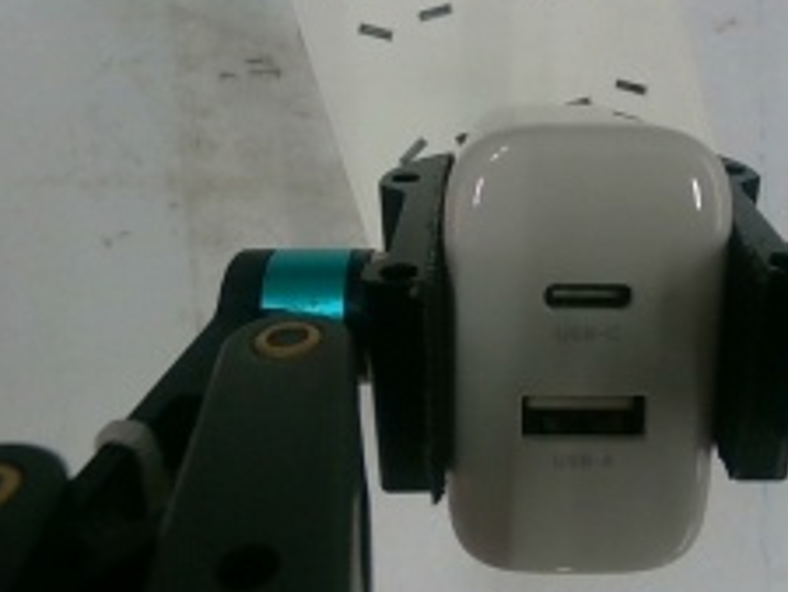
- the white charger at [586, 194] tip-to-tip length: 6.0 centimetres
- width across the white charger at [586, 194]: 3.2 centimetres
